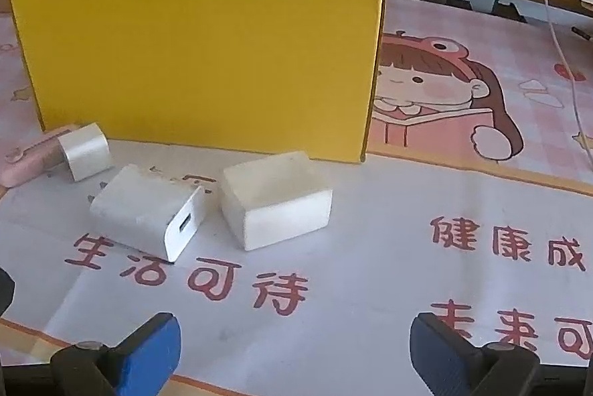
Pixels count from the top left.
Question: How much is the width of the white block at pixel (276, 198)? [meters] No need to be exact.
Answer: I'd say 0.06 m.

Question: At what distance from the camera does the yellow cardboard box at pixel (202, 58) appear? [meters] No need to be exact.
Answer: It's 0.29 m away.

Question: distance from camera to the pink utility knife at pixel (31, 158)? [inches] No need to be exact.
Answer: It's about 12 in away.

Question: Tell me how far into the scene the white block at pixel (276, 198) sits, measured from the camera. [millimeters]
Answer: I'd estimate 259 mm.

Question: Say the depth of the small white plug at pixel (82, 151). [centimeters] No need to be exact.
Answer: It's about 30 cm away.

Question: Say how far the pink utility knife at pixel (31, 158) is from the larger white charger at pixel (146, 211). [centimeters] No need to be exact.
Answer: Approximately 12 cm.

